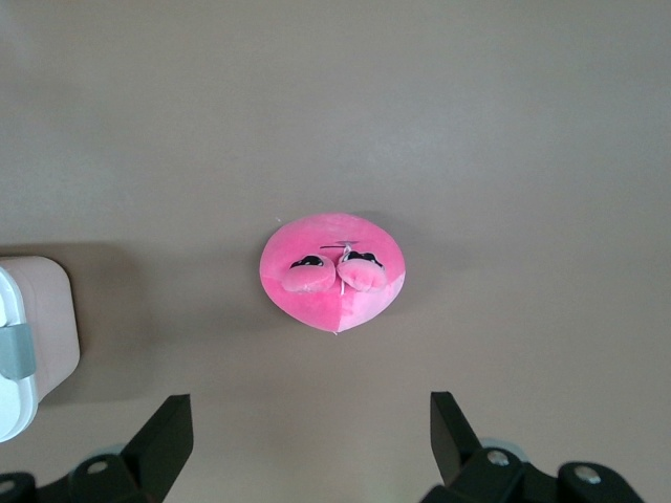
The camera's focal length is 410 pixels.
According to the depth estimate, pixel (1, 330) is forty-seven centimetres from the camera.
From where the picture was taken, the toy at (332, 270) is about forty-four centimetres away.
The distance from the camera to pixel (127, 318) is sixty-three centimetres.
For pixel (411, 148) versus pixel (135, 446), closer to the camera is pixel (135, 446).
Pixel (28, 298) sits fifty centimetres from the camera.
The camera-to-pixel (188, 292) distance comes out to sixty-two centimetres.
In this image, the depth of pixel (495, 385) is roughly sixty-four centimetres.
